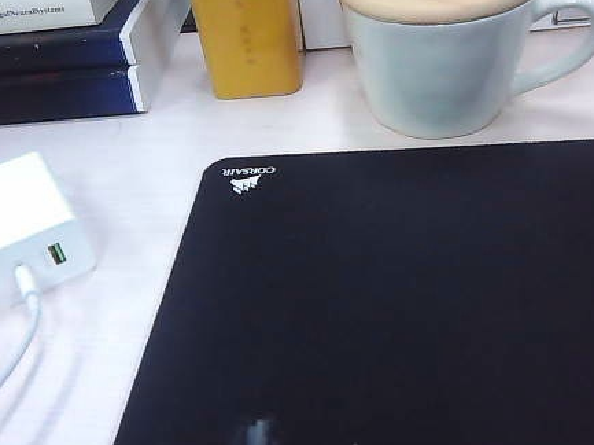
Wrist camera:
Now find how far the surface at (550, 328) is from the surface at (154, 441). Going straight from the surface at (154, 441) to the surface at (550, 328) covers 15.2 centimetres.
Estimate the distance from the camera to the surface at (154, 441). The distance from the camera to the surface at (154, 441) comes out to 22.6 centimetres.
Depth reading at the surface at (550, 328)? Along the camera's viewing axis, the surface at (550, 328) is 24.0 centimetres out.
